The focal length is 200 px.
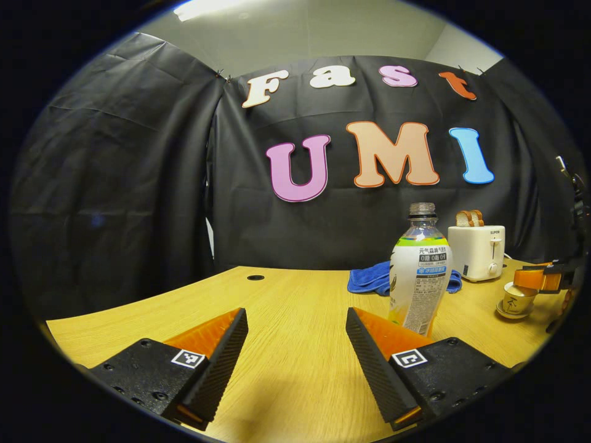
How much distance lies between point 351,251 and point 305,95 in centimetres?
92.8

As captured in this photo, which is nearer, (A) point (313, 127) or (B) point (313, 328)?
(B) point (313, 328)

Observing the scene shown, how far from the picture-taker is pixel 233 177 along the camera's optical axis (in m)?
0.927

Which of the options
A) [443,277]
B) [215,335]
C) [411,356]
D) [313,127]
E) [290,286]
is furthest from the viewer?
[313,127]

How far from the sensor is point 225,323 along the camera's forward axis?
0.114 m

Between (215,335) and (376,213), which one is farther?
(376,213)

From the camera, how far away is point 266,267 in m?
0.902

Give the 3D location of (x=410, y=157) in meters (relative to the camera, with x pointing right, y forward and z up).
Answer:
(0.480, 0.684, 0.308)

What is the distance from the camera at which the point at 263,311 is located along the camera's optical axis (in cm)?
37.8

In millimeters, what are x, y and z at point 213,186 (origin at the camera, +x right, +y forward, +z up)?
(-411, 921, 203)

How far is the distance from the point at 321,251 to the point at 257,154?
0.625 m

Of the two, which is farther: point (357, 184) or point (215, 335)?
point (357, 184)

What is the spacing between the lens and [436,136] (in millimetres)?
640

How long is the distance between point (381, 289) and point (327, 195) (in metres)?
0.511

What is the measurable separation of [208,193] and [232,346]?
0.958 m

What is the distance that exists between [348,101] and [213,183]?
0.817 metres

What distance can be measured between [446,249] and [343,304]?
32.1 centimetres

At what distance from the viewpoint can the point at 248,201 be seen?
3.021 feet

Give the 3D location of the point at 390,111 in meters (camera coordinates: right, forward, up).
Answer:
(0.434, 0.700, 0.583)

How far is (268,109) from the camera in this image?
0.925 meters

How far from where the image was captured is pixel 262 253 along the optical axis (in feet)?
2.985

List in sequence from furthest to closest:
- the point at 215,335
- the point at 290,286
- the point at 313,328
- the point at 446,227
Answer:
the point at 446,227
the point at 290,286
the point at 313,328
the point at 215,335

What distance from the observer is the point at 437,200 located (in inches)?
26.04
